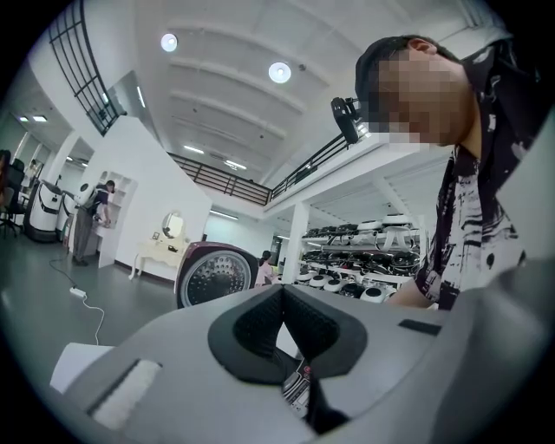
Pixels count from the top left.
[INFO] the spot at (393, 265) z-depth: 101 cm
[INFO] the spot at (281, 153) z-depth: 561 cm
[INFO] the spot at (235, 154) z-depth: 695 cm
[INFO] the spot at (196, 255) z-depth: 29 cm
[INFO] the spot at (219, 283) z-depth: 36 cm
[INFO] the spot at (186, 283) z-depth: 27 cm
